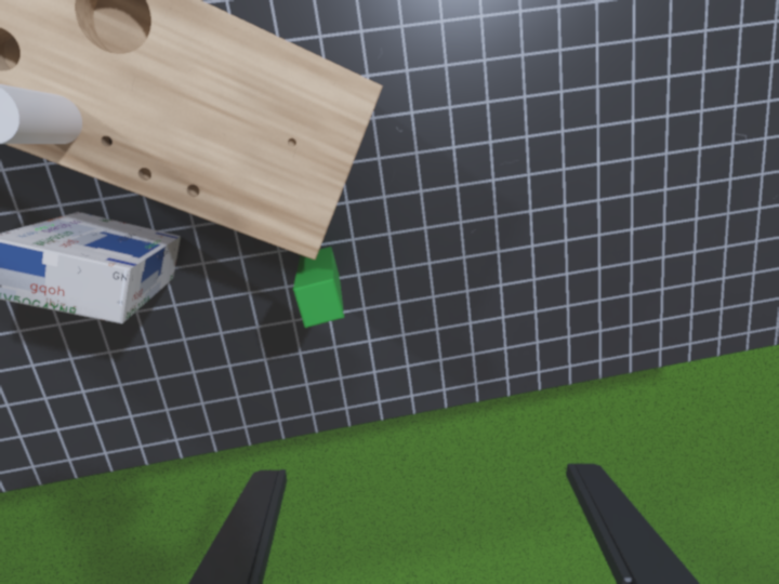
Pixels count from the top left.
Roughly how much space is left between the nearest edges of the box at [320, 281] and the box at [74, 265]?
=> 7.6 centimetres
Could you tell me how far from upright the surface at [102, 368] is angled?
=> 90°
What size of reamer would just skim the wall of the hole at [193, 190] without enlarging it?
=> 0.6 centimetres
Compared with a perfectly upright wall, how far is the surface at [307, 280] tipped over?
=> 1°
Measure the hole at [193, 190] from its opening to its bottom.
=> 0.6 centimetres
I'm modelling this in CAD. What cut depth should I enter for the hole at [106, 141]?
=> 1.0 centimetres
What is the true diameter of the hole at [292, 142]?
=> 0.4 centimetres
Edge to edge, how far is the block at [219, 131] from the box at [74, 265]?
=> 3.3 centimetres
